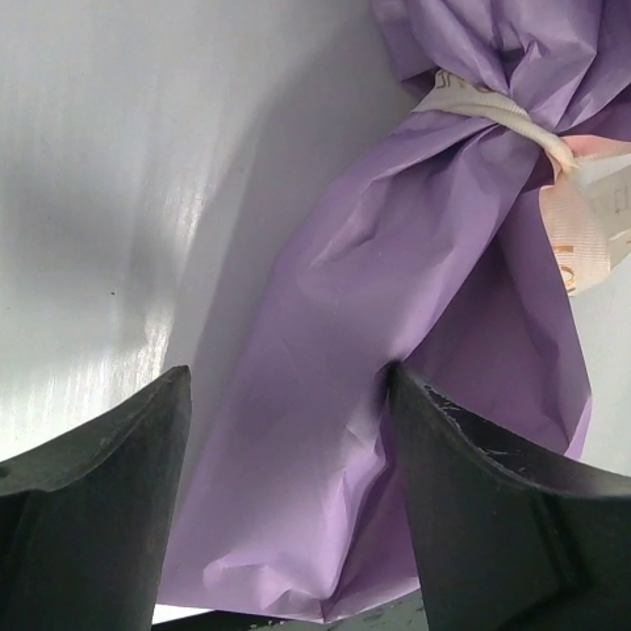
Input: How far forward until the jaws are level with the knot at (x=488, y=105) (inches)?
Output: I'd say 2.3 in.
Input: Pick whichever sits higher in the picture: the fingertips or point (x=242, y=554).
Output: The fingertips are higher in the picture.
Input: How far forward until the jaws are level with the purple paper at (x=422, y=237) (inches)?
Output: I'd say 1.3 in.
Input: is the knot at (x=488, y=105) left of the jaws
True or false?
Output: false
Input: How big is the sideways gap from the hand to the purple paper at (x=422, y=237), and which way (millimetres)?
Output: For the purple paper at (x=422, y=237): 39 mm right.
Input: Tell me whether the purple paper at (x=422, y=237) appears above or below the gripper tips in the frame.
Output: In the frame, the purple paper at (x=422, y=237) is above the gripper tips.
